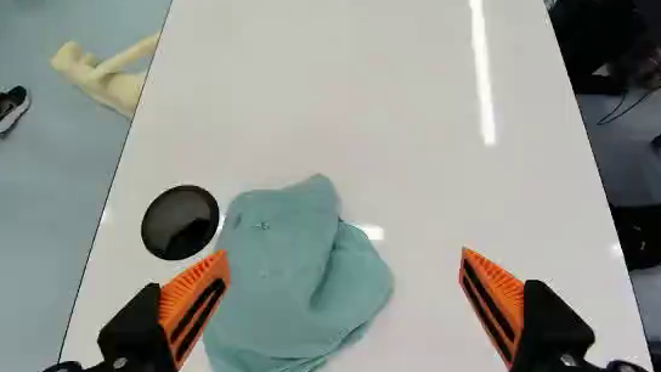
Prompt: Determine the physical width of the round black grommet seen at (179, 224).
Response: 8.5 centimeters

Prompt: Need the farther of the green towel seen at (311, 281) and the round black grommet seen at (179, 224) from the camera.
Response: the round black grommet

